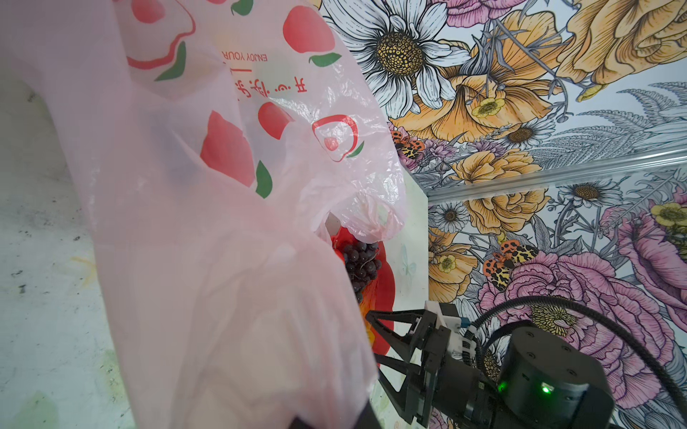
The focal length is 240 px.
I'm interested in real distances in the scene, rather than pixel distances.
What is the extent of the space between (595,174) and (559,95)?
1.067 ft

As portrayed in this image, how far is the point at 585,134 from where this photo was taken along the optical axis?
60.2 centimetres

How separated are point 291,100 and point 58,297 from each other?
0.242 metres

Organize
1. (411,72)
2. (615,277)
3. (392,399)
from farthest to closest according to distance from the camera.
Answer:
(615,277)
(411,72)
(392,399)

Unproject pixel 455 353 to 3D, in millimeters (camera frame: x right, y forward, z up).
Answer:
(146, 291, -165)

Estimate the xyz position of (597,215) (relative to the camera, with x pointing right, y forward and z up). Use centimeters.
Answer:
(71.3, 65.4, -2.1)

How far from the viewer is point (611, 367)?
551 millimetres

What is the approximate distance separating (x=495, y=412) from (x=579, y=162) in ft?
2.506

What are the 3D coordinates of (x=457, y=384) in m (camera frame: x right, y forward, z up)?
(0.133, 0.262, -0.180)

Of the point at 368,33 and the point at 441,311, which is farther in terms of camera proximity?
the point at 368,33

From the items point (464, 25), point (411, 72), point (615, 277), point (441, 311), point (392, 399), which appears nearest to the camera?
point (392, 399)

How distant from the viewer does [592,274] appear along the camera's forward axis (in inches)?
24.47

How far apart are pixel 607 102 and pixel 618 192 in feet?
0.892

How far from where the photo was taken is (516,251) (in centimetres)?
73.8

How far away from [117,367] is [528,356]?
35.5cm

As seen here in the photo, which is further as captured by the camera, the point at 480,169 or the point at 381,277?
the point at 480,169

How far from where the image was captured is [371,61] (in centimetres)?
51.5

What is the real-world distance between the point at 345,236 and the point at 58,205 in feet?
1.086

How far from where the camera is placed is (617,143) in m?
0.610

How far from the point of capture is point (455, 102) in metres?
0.572

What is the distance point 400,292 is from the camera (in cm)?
62.8

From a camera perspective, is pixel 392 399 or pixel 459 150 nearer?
pixel 392 399

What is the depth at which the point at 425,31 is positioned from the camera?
1.474 ft
